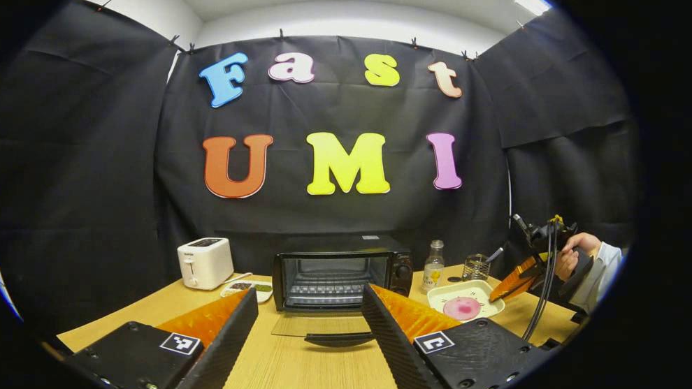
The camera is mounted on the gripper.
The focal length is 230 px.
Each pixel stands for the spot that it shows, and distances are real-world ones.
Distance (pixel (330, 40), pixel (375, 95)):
18.1in.
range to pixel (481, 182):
36.4in.
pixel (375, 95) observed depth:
36.8in.
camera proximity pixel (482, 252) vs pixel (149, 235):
Pixel (149, 235).
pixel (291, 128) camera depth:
34.2in.
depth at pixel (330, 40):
36.5in.
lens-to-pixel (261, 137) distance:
32.8in.
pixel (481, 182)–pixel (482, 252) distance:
14.8in.
